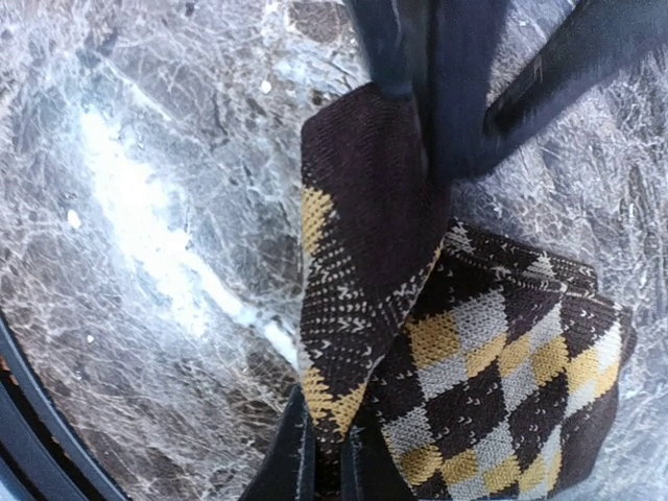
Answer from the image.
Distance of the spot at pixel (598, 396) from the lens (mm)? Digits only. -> 91
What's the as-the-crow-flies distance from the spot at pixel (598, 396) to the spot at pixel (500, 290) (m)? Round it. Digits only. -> 0.06
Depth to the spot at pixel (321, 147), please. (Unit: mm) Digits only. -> 82
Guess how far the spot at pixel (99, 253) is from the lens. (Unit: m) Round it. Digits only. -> 0.08
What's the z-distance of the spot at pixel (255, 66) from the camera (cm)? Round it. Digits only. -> 9
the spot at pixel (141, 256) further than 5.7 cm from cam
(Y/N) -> Y
